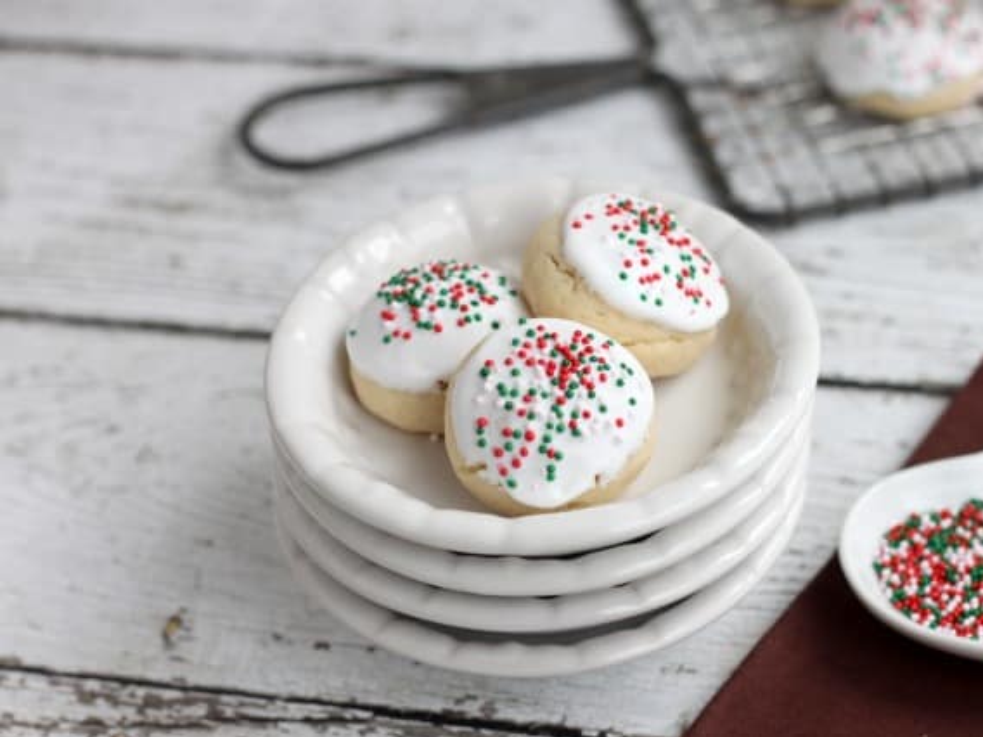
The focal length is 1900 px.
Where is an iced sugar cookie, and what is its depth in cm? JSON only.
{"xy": [549, 417], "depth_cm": 45.7}
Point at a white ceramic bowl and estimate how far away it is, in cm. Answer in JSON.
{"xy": [417, 471], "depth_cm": 48.9}
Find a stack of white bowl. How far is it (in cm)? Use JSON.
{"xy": [542, 564], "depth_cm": 44.2}
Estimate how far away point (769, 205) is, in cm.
64.4
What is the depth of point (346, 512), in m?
0.454
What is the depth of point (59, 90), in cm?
73.0
